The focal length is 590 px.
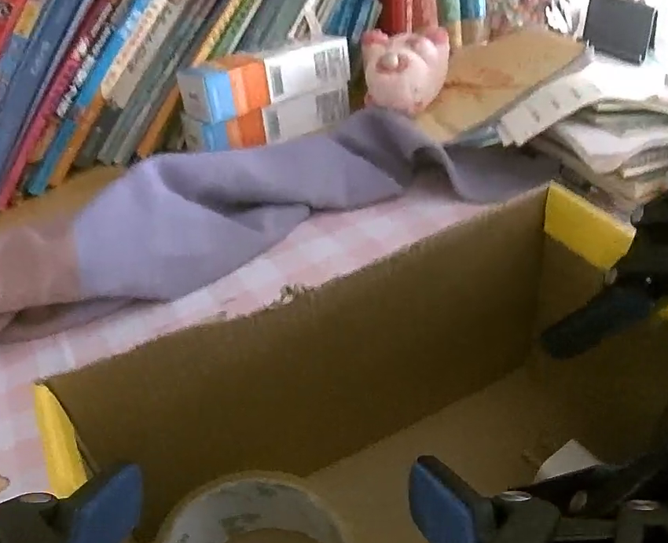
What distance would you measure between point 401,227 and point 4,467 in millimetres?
330

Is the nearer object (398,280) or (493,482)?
(398,280)

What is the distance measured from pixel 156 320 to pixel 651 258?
309 mm

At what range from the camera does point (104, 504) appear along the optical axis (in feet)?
0.354

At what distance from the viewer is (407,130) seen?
0.482 metres

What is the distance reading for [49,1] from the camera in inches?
15.95

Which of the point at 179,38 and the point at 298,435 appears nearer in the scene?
the point at 298,435

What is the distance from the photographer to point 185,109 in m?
0.481

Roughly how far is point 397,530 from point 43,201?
15.85 inches

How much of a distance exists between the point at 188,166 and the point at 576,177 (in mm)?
334

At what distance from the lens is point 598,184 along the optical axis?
470 millimetres

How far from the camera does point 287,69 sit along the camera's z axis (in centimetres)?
47.4

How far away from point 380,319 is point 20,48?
1.251ft

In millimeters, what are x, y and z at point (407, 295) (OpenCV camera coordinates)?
(31, 10, 243)

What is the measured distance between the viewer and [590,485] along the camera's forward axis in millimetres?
157

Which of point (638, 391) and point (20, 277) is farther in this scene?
point (20, 277)

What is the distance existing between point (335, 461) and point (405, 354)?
0.068 meters

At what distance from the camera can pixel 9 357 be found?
0.363 m

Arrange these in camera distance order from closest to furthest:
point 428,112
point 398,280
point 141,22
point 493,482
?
point 398,280, point 493,482, point 141,22, point 428,112

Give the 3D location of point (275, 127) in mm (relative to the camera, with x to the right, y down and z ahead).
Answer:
(-49, -124, 495)

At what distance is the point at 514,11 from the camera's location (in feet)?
1.796

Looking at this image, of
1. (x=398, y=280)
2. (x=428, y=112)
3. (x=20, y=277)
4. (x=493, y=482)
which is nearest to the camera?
(x=398, y=280)

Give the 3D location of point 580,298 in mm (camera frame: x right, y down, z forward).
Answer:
(117, 11, 262)
